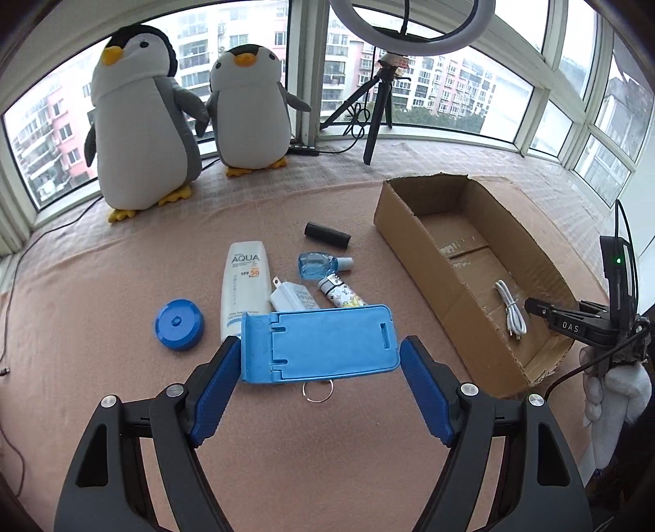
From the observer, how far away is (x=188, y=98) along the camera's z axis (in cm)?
25.7

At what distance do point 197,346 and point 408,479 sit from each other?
211mm

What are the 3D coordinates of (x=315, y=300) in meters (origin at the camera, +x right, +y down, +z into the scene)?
(-0.006, 0.027, 0.237)

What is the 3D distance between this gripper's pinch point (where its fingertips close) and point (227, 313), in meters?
0.099

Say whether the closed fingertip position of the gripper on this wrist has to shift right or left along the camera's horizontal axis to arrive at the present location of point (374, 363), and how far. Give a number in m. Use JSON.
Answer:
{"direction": "right", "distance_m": 0.025}

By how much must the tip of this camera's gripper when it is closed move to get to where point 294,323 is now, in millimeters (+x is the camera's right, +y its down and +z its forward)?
(-13, -10, -12)

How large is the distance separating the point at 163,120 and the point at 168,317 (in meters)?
0.260

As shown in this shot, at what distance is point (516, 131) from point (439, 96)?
1.628ft

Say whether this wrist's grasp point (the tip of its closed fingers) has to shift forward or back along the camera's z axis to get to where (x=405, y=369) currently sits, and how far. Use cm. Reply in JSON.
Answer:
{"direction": "back", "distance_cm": 2.7}

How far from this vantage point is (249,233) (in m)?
0.286

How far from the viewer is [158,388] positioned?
0.168 meters

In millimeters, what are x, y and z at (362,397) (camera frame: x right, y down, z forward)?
(32, 100, 183)

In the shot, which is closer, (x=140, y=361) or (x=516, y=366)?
(x=516, y=366)

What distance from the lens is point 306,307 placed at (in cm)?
19.4

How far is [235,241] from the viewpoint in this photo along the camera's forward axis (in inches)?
10.87

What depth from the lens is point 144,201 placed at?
29.3 cm

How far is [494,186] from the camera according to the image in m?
0.432

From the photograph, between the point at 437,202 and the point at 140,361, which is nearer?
the point at 140,361

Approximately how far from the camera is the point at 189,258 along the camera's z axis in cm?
25.6

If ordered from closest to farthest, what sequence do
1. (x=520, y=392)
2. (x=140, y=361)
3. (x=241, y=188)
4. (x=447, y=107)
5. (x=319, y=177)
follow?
(x=520, y=392)
(x=140, y=361)
(x=241, y=188)
(x=319, y=177)
(x=447, y=107)

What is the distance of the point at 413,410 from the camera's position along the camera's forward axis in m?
0.176

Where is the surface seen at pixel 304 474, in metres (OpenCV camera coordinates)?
(-0.013, 0.149, 0.142)

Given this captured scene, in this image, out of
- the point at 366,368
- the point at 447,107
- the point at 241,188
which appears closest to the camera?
the point at 366,368

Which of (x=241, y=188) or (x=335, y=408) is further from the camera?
(x=241, y=188)

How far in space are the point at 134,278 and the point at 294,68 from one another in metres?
0.409

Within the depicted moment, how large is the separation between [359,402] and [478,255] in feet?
0.789
